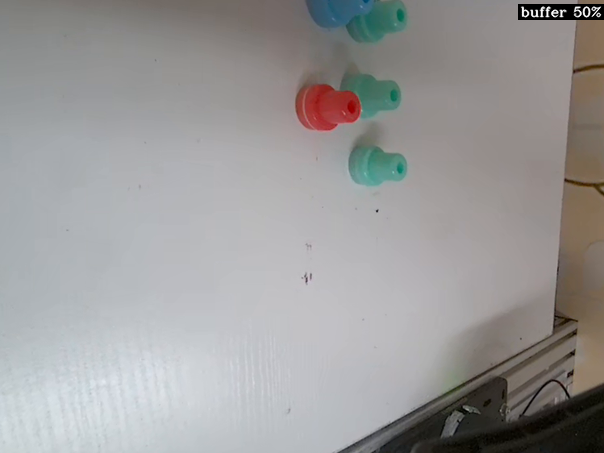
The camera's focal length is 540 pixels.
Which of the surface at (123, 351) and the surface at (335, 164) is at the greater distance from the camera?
The surface at (335, 164)

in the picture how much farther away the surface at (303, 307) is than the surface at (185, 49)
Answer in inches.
2.4 inches

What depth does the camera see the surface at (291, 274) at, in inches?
14.6 inches

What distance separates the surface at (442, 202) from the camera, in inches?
18.5 inches

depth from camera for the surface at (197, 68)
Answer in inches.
12.8 inches

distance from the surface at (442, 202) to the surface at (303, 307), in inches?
6.6 inches

